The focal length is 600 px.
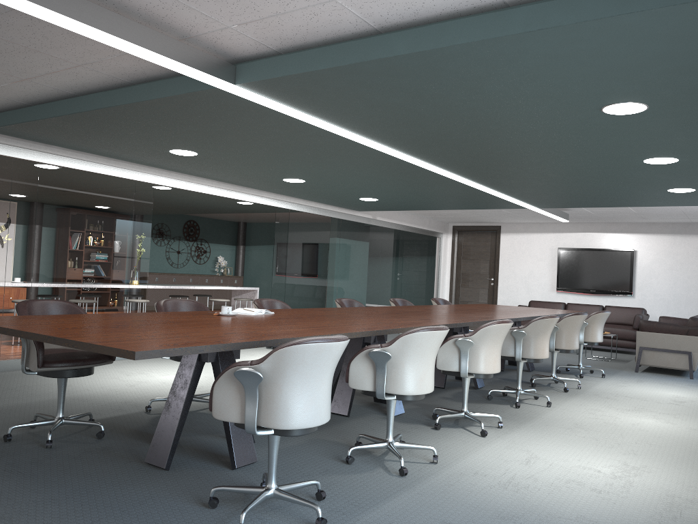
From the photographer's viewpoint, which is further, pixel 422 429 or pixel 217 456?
pixel 422 429

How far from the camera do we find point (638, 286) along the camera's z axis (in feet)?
34.7

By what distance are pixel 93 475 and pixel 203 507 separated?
670mm

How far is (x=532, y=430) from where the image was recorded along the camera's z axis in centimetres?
420

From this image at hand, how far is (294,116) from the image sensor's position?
155 inches

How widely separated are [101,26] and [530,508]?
9.49ft

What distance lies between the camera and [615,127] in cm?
384

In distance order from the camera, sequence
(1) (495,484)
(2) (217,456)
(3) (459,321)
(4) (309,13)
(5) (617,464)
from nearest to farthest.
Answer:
(4) (309,13) → (1) (495,484) → (2) (217,456) → (5) (617,464) → (3) (459,321)

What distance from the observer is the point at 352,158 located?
534 cm

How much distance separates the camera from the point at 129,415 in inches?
158

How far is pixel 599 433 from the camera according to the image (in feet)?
13.8

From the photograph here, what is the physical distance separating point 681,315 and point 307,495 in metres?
9.44

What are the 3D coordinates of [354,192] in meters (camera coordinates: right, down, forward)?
(0.07, -0.87, 7.48)

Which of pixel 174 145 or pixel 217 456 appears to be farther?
pixel 174 145

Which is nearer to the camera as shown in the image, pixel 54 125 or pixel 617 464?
pixel 617 464

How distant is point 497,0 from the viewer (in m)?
2.54

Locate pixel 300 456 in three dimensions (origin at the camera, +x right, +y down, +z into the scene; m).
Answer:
(-0.27, 1.06, 3.32)

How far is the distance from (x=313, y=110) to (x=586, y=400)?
360 cm

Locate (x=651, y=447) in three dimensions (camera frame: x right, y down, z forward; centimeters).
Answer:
(196, 120, 391)

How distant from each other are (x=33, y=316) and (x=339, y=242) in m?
6.62

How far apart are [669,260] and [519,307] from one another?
4193mm

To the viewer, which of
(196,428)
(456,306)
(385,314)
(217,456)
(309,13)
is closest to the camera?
(309,13)

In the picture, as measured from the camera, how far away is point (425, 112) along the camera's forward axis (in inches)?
147
